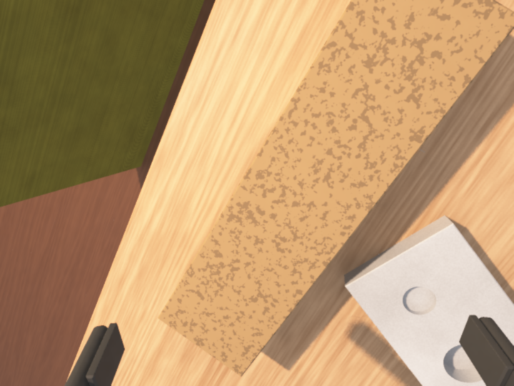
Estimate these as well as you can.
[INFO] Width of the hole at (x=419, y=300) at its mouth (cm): 1.6
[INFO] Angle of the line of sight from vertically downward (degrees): 18
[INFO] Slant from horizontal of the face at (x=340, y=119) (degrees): 0
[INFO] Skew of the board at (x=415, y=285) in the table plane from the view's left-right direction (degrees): 51
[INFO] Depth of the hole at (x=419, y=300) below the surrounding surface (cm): 0.3
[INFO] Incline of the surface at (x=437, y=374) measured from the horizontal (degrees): 0
